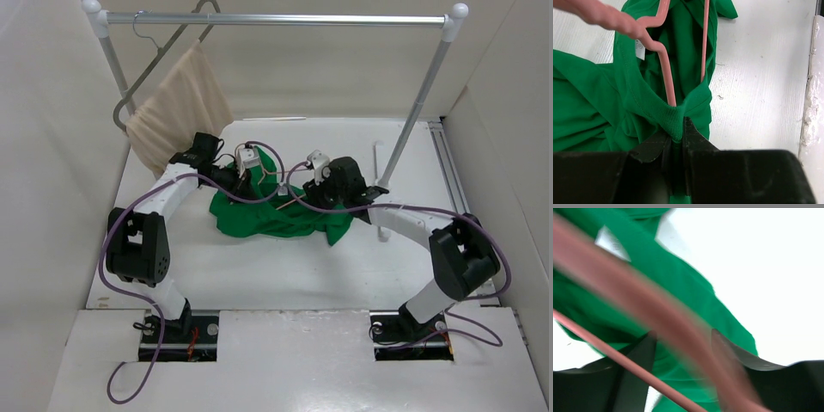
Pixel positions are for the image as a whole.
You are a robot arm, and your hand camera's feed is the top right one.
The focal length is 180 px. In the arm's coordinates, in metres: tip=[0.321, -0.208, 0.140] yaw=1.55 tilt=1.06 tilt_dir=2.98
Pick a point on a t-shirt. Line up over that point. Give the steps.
T-shirt: pixel (590, 107)
Going straight down, the gripper lands at: (662, 124)
Error right in the image ≈ -0.095 m
Error up in the image ≈ 0.019 m
Image right, in the arm's axes = (cos(yaw), sin(yaw)) = (cos(1.55), sin(1.55)) = (0.021, 1.000)
Image up, in the arm's axes = (-sin(yaw), cos(yaw)) = (-1.000, 0.021)
Move = error right × image right + error up × image up = -0.095 × (0.021, 1.000) + 0.019 × (-1.000, 0.021) = (-0.021, -0.095) m
New position = tip + move = (0.321, -0.208) + (-0.021, -0.095) = (0.300, -0.303) m
Length of the move = √((-0.021)² + (-0.095)²) = 0.097 m
Already lined up (within 0.02 m)? 0.097 ≥ 0.02, so no
